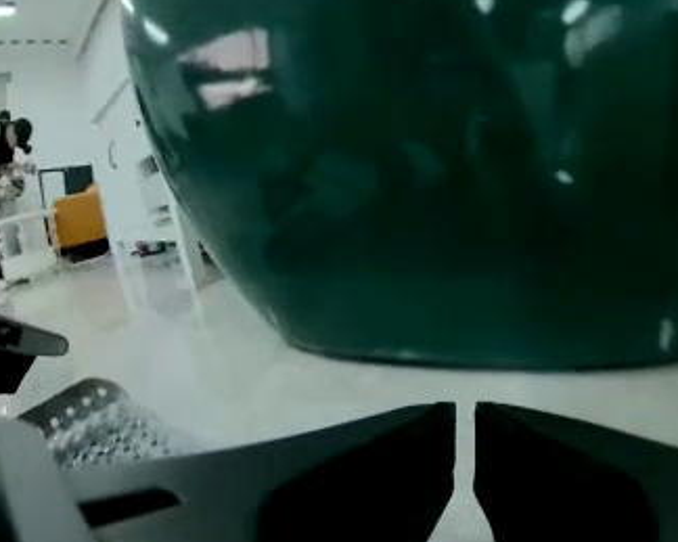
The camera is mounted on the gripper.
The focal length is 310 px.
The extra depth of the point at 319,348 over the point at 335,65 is 24.8 centimetres.
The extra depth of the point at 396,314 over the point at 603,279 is 13.8 centimetres.
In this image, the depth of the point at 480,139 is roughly 21.1 centimetres.
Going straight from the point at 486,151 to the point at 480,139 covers 1.1 centimetres.
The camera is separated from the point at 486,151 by 21.4 centimetres.
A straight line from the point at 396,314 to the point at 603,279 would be 22.4 centimetres long.
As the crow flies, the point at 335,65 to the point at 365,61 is 2.6 centimetres.
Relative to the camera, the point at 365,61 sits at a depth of 21.9 centimetres.
